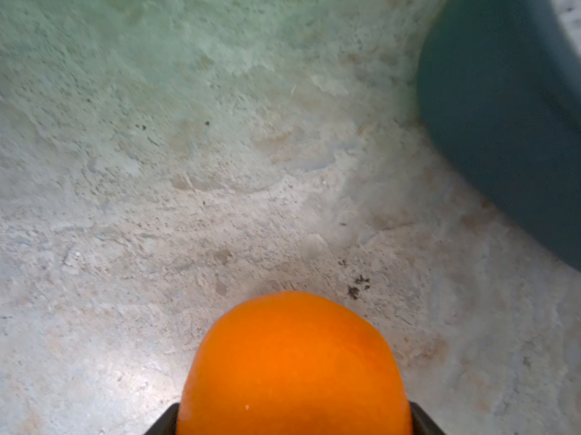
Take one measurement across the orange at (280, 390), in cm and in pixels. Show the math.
Real size ≈ 6.2 cm
Edge pixels: (183, 390), (404, 390)
Apparent size = 404 - 183 = 221 px
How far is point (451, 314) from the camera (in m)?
0.132
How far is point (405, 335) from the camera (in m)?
0.130
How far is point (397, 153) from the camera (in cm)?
13.0
